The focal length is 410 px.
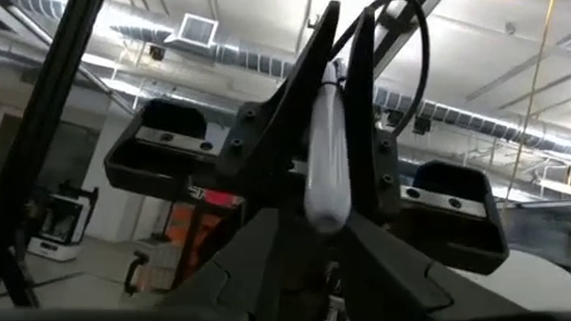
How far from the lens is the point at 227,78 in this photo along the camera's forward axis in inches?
180.97

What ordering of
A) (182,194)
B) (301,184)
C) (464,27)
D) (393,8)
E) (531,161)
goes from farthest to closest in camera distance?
(531,161) > (464,27) > (393,8) > (182,194) > (301,184)

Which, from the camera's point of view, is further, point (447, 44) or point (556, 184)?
point (556, 184)

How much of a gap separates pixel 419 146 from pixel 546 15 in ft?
7.309

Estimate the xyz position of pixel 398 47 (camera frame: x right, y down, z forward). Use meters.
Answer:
(0.606, -0.616, 2.228)

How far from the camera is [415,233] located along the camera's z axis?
20.4cm

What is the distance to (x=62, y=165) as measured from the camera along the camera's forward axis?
5320 millimetres

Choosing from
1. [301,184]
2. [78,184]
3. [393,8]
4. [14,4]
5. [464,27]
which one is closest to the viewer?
[301,184]

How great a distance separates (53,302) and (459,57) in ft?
13.188

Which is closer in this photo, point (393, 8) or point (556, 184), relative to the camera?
point (393, 8)

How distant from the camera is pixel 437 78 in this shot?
3.812m

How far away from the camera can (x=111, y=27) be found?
150.92 inches

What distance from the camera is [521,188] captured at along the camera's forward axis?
4.963 metres

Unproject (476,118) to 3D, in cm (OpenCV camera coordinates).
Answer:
(183.0, -40.3, 399.8)

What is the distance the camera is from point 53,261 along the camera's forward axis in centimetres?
447.4

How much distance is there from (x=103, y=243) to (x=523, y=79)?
534.5 cm

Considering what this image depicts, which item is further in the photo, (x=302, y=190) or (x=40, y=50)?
(x=40, y=50)

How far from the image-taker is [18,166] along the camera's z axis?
525 mm

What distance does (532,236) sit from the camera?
16.621 feet

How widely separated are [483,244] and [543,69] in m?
3.869

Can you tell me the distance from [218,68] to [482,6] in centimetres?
265.3

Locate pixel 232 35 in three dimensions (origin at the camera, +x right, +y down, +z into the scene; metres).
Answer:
(-0.514, -1.182, 3.818)

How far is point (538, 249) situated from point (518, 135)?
179.7 centimetres
